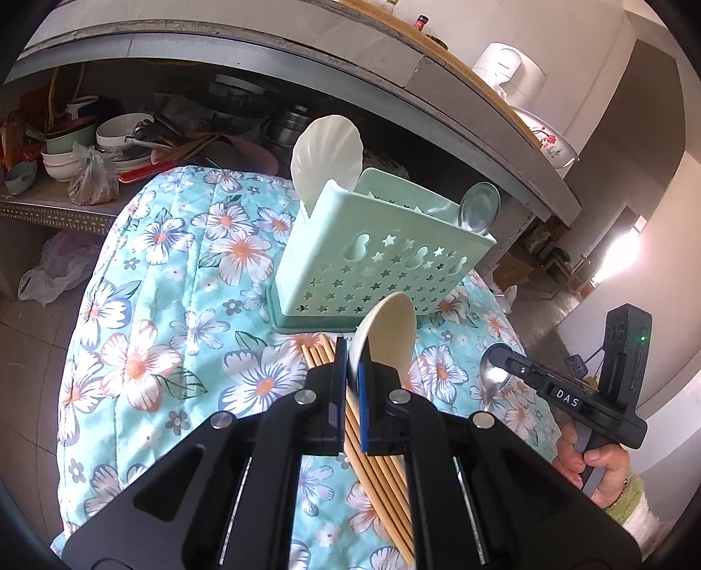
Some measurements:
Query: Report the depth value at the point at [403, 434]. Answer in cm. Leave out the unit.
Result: 6.6
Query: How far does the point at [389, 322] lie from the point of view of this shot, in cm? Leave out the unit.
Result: 12.6
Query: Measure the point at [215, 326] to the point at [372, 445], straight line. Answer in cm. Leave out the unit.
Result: 17.1
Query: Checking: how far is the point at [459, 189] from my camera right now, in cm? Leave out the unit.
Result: 65.5
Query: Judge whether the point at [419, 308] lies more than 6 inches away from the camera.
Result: yes
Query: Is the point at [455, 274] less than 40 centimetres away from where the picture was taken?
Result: yes
